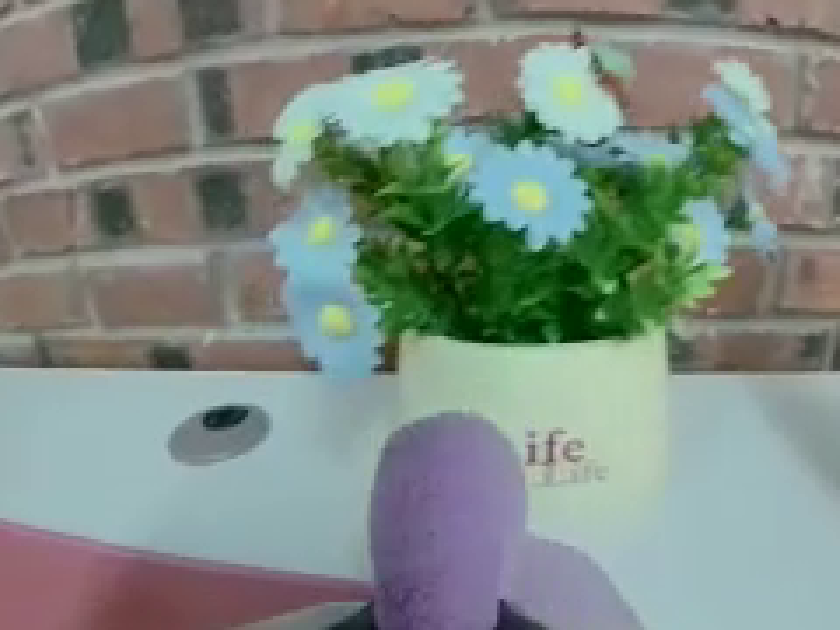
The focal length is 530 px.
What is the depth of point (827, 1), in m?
0.237
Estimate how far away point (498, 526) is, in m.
0.099
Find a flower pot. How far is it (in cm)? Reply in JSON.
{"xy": [575, 407], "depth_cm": 19.1}
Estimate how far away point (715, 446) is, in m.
0.248
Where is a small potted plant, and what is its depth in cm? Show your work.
Position in the image: (537, 299)
Opposite edges: (276, 245), (711, 290)
Span in pixels = sqrt((711 - 276)^2 + (290 - 245)^2) = 437 px
Actual span ≈ 15.1 cm
Distance = focal length * actual span / span in pixels = 530 * 15.1 / 437 = 18.3 cm
